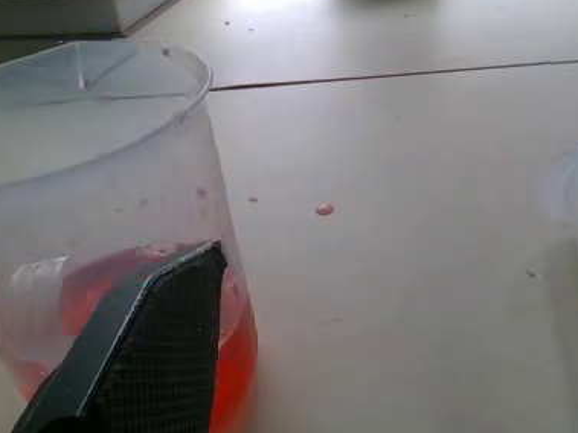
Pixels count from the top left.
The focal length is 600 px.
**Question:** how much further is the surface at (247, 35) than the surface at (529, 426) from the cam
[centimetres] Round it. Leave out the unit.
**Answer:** 31

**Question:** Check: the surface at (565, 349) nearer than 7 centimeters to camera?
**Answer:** No

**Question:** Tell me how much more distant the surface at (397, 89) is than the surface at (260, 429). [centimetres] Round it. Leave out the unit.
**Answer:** 17

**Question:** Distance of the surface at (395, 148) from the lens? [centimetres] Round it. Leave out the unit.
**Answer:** 28

